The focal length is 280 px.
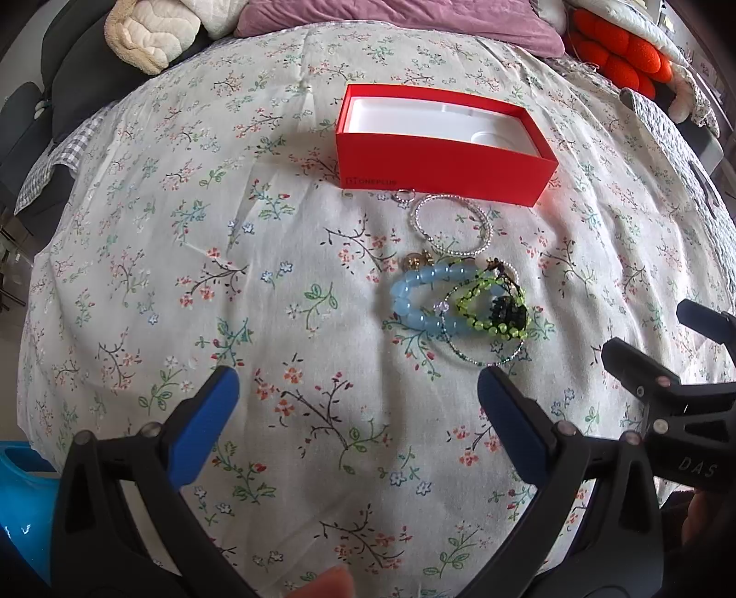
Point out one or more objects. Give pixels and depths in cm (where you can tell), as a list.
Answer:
- red box (441, 170): 19.9 cm
- silver bead bracelet (453, 225)
- floral sheet (184, 257): 19.8 cm
- blue bead bracelet (414, 303)
- small ring (403, 196)
- green bead bracelet (495, 317)

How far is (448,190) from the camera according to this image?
21.8 centimetres

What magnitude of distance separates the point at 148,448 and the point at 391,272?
0.171m

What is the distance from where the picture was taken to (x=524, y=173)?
185 millimetres

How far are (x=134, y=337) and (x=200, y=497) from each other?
127 millimetres

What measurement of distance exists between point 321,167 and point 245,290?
5.10 inches

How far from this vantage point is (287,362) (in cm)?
16.4

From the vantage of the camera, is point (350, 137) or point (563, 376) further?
point (350, 137)

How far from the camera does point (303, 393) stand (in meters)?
0.154

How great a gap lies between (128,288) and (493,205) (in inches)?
12.93

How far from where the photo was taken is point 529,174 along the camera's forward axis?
7.25 inches

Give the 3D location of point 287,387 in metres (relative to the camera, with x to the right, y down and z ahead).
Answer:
(-0.040, 0.057, 0.156)

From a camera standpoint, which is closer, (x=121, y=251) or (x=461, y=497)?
(x=461, y=497)

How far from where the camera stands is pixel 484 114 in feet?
0.711

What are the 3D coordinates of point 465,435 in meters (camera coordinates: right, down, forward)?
(0.064, 0.085, 0.140)

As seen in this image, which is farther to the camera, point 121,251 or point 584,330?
point 121,251

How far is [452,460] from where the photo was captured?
133 mm

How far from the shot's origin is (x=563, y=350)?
0.508 feet
